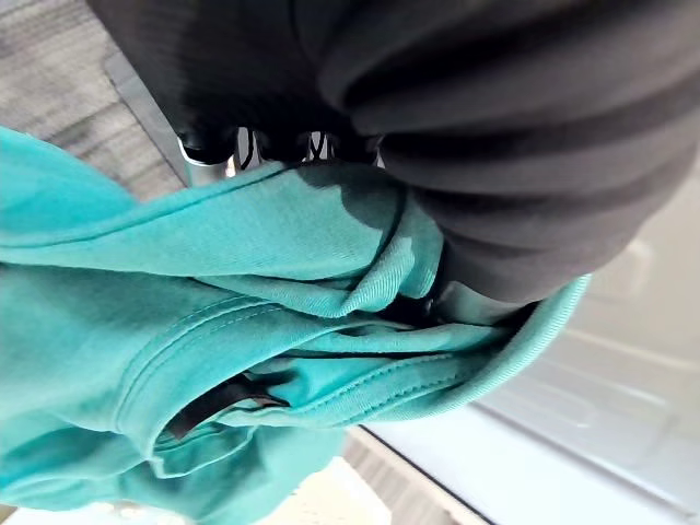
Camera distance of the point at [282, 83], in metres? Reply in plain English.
The camera is separated from the point at [282, 83] by 0.069m.
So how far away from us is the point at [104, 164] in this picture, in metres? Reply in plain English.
The photo places the point at [104, 164] at a depth of 0.577m.
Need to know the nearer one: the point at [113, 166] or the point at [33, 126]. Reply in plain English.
When the point at [113, 166] and the point at [33, 126] are compared by distance to the camera, the closer is the point at [33, 126].
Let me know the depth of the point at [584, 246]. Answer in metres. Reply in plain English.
From the look of it, the point at [584, 246] is 0.072m from the camera.
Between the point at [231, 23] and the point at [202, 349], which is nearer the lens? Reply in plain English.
Between the point at [202, 349] and the point at [231, 23], the one closer to the camera is the point at [231, 23].
